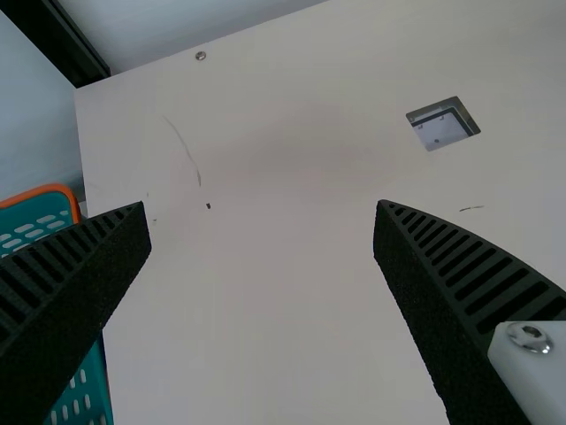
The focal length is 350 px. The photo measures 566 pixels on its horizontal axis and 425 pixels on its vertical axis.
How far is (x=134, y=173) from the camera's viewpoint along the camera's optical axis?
0.378 metres

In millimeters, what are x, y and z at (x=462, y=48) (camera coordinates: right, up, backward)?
(206, 182, -392)

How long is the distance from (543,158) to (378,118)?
163 millimetres

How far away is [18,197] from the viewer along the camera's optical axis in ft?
1.450

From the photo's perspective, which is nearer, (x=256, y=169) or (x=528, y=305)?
(x=528, y=305)

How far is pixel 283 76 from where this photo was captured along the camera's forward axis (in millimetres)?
404

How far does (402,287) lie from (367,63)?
356mm

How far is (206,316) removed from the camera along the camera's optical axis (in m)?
0.314

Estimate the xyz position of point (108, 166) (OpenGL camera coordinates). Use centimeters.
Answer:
(-19.7, 4.6, -38.7)

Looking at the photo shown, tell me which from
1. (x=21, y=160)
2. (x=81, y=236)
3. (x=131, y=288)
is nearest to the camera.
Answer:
(x=81, y=236)

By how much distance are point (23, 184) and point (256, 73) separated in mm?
492

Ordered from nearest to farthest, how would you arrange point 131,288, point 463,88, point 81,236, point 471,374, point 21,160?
1. point 471,374
2. point 81,236
3. point 131,288
4. point 463,88
5. point 21,160

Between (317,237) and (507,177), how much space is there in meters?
0.193

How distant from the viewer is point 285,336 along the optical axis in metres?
0.300

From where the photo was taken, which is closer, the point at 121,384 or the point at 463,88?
the point at 121,384

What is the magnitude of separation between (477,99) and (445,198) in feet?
0.406

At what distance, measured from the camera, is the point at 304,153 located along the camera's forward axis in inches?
14.33

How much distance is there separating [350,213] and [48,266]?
0.277 metres

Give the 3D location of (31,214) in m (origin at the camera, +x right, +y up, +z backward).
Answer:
(-0.339, -0.010, -0.459)

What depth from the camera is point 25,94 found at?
1.545 feet

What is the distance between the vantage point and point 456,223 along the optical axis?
0.320 m

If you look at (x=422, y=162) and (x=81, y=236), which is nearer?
(x=81, y=236)

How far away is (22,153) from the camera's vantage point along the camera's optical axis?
0.556 meters
